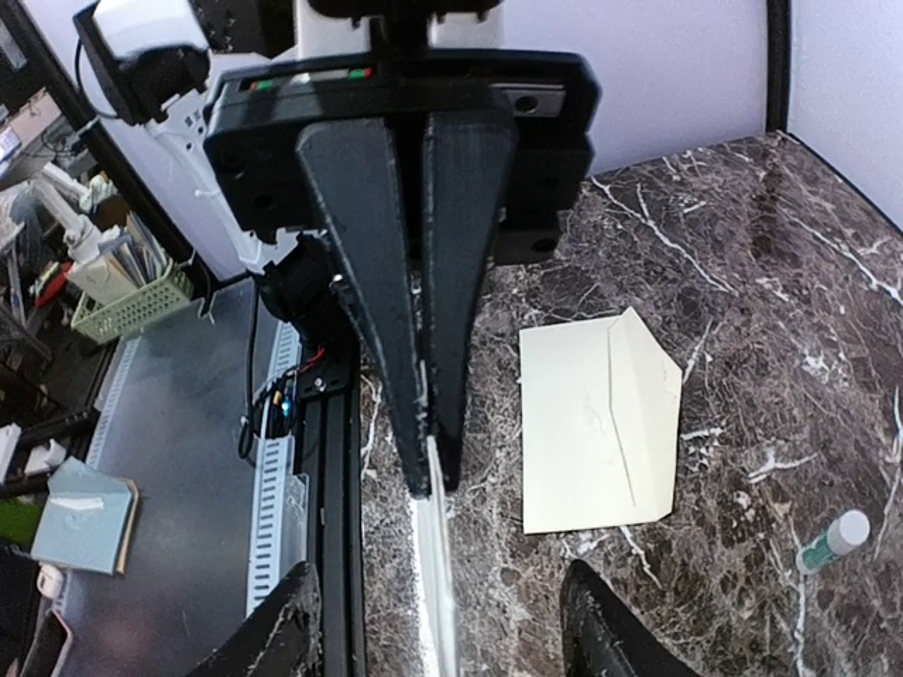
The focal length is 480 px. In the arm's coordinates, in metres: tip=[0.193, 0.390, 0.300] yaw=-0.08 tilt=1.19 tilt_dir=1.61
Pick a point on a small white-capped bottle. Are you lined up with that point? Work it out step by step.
Small white-capped bottle: at (838, 546)
Spot straight below the gripper: (553, 655)
Offset right in the image ≈ 0.201 m
Offset up in the image ≈ 0.021 m
Image right, in the arm's axes = (cos(yaw), sin(yaw)) = (cos(-0.08), sin(-0.08)) = (0.997, -0.080)
Image up, in the arm's axes = (-sin(yaw), cos(yaw)) = (0.080, 0.997)
Move = offset right × image right + offset up × image up = 0.201 × (0.997, -0.080) + 0.021 × (0.080, 0.997) = (0.202, 0.005) m
New position = tip + move = (0.193, 0.390) + (0.202, 0.005) = (0.395, 0.395) m
Length of the move = √(0.202² + 0.005²) = 0.202 m
Lined up (within 0.02 m)? 0.202 ≥ 0.02, so no
